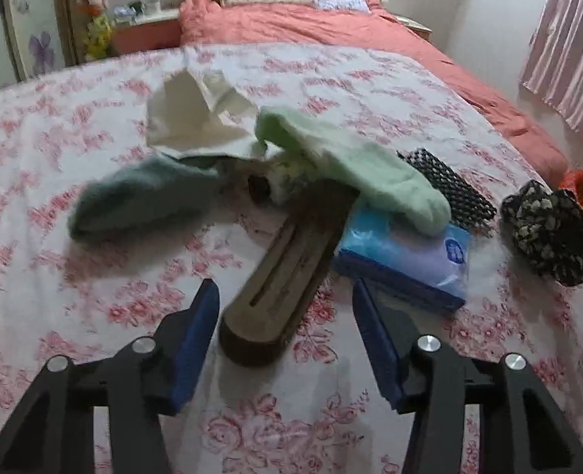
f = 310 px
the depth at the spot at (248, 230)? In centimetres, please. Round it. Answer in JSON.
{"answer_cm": 17}
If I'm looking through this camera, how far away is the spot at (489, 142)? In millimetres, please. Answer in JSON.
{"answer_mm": 277}
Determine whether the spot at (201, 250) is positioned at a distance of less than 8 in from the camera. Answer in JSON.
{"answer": true}
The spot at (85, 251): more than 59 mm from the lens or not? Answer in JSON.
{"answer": true}
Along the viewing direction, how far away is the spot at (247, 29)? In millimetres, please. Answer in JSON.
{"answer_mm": 1168}
